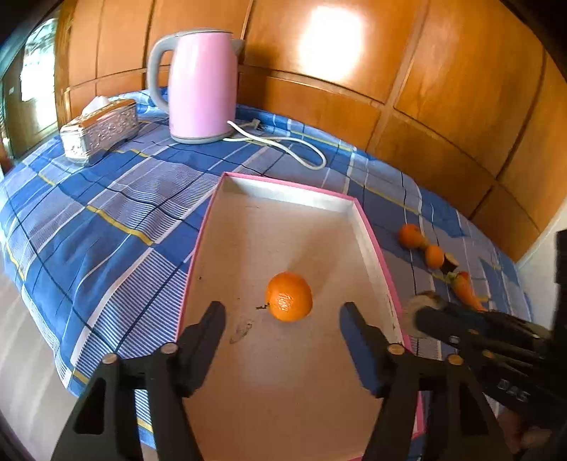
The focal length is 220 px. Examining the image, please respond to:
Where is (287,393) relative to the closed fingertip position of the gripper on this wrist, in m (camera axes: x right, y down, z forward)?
(0.005, 0.076, 0.007)

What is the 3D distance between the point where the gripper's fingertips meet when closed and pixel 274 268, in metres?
0.085

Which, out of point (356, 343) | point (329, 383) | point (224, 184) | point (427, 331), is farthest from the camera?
point (224, 184)

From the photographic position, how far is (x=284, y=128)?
0.489 meters

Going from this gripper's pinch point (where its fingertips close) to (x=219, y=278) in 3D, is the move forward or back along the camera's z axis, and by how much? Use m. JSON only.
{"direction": "forward", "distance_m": 0.061}

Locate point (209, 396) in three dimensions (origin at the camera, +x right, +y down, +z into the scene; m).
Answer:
(-0.052, 0.108, 0.123)

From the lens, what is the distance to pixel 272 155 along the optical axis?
387 mm

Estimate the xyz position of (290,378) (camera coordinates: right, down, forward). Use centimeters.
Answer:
(0.7, 10.2, 14.7)

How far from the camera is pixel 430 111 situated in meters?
0.350

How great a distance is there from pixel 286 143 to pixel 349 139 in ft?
0.554

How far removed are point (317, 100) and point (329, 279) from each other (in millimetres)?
441

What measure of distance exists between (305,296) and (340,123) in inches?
18.39

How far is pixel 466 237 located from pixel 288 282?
50.4 centimetres

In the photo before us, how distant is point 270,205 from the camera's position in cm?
27.7

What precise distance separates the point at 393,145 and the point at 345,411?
21.53 inches

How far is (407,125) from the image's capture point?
0.401 metres

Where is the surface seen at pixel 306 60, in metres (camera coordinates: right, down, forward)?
(0.057, -0.435, 0.367)

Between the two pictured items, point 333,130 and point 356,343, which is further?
point 333,130

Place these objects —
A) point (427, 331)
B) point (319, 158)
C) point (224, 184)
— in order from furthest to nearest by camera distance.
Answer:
1. point (319, 158)
2. point (224, 184)
3. point (427, 331)

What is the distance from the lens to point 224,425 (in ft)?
0.365

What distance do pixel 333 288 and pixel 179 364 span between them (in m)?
0.173

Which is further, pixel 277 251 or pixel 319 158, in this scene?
pixel 319 158

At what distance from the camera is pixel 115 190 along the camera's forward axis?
247mm

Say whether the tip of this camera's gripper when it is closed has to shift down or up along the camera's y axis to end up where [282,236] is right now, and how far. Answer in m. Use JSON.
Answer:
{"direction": "up", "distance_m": 0.047}

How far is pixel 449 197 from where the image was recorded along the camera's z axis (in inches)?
18.46

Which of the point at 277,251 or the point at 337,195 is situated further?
the point at 337,195

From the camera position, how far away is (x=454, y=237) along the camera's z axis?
37.1 cm
